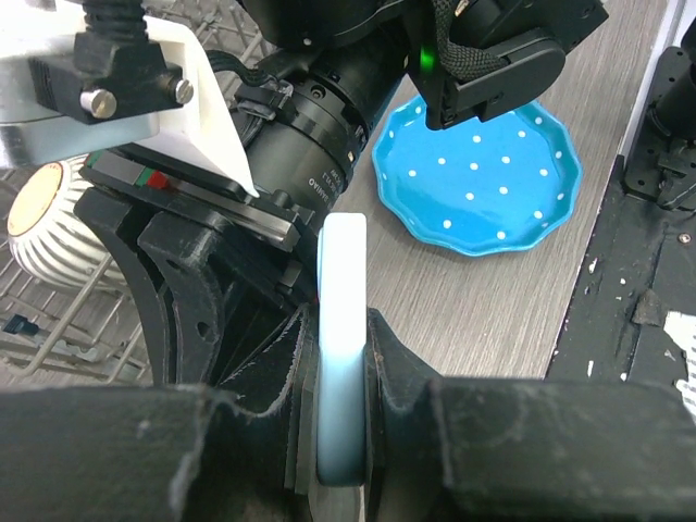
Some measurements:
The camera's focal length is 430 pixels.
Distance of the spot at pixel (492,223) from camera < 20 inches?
yes
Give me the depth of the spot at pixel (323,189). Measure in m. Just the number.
0.165
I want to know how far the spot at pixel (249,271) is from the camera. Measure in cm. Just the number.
14.0
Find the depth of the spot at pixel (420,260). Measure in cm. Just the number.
39.9
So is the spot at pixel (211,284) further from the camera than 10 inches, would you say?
no
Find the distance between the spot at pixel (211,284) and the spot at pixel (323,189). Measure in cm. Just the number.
6.1
